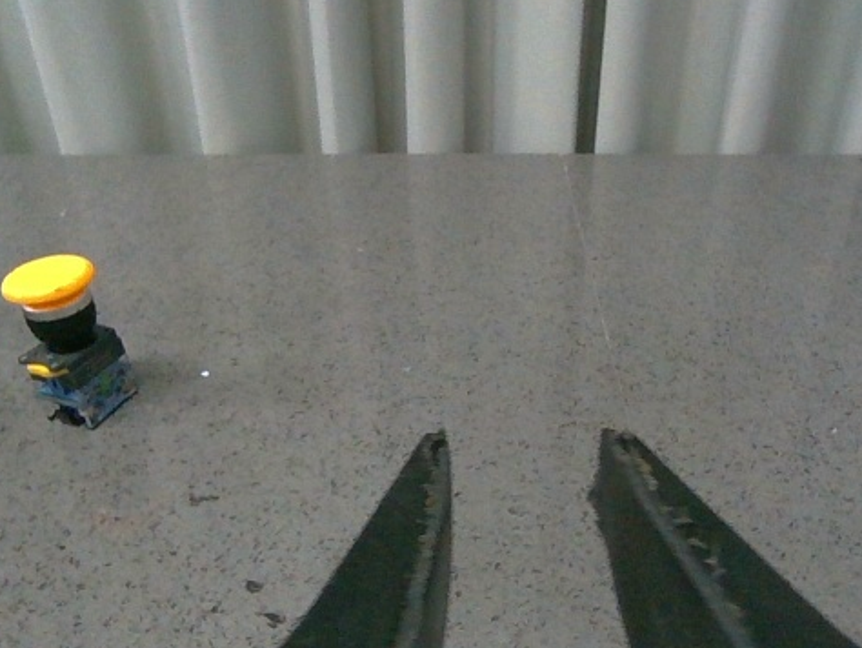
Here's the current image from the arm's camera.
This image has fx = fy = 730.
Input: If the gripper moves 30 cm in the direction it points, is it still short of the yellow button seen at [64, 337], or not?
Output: no
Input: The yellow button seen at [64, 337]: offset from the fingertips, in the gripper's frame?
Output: left by 17.8 cm; down by 11.1 cm; forward by 19.4 cm
